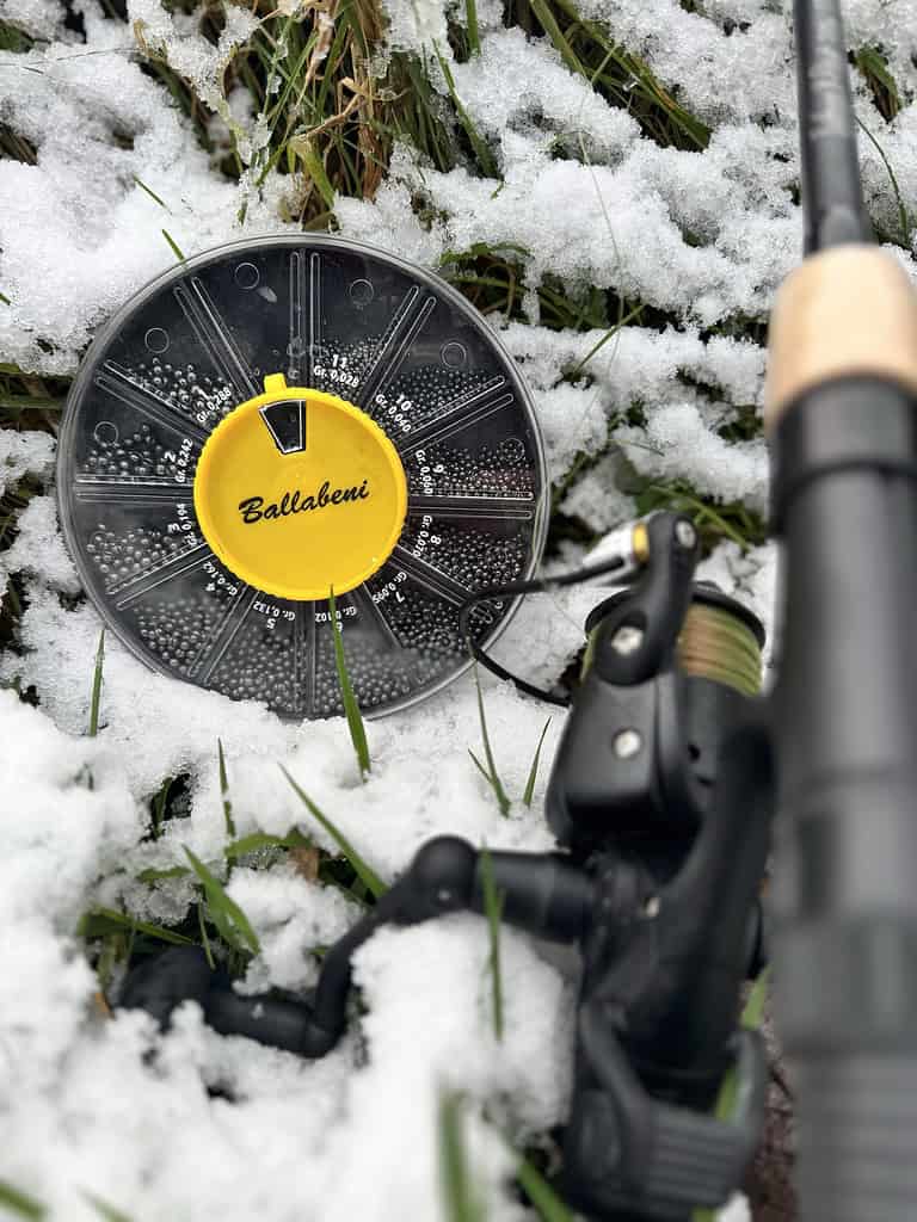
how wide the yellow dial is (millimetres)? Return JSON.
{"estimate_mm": 46}
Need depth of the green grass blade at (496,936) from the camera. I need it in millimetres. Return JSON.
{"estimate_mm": 320}
